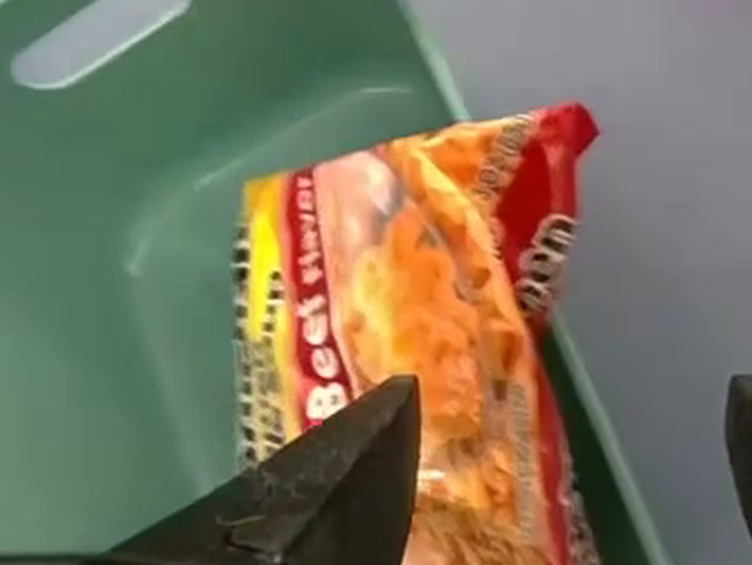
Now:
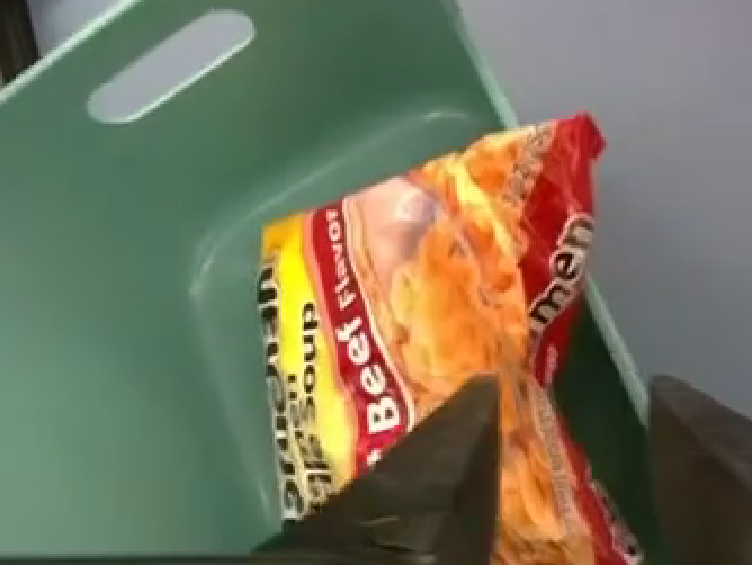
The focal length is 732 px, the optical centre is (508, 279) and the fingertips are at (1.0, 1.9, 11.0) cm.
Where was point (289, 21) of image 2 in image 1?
out of view
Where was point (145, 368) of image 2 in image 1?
[80, 343]
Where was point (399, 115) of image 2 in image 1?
[346, 87]
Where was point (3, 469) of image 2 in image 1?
out of view
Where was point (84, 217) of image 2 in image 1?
[11, 185]
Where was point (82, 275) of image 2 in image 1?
[10, 246]
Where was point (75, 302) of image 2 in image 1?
[3, 275]
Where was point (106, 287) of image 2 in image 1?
[38, 258]
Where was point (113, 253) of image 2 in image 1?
[45, 223]
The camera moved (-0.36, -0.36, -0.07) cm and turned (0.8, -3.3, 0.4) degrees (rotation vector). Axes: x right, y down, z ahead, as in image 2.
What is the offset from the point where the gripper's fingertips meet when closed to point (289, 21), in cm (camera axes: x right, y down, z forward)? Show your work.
In image 1: out of view, so can't triangulate
Estimated depth ≈ 17.0 cm
Right of the camera = (x - centre x) * depth / focal length = (289 - 508) * 17.0 / 732 = -5.1 cm
Down from the camera = (y - centre y) * depth / focal length = (21 - 279) * 17.0 / 732 = -6.0 cm
From the fingertips = (right, down, depth) - fingertips = (-5.1, -6.0, 17.0) - (1.0, 1.9, 11.0) = (-6.1, -7.9, 6.0) cm
Between the fingers? no
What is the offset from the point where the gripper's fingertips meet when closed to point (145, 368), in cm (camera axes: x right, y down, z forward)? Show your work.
In image 1: (80, 343)
Lens distortion: small, but the point shifts too little to triangulate reliably
Estimated depth ≈ 21.4 cm
Right of the camera = (x - centre x) * depth / focal length = (145 - 508) * 21.4 / 732 = -10.6 cm
Down from the camera = (y - centre y) * depth / focal length = (368 - 279) * 21.4 / 732 = 2.6 cm
From the fingertips = (right, down, depth) - fingertips = (-10.6, 2.6, 21.4) - (1.0, 1.9, 11.0) = (-11.6, 0.7, 10.4) cm
Between the fingers? no
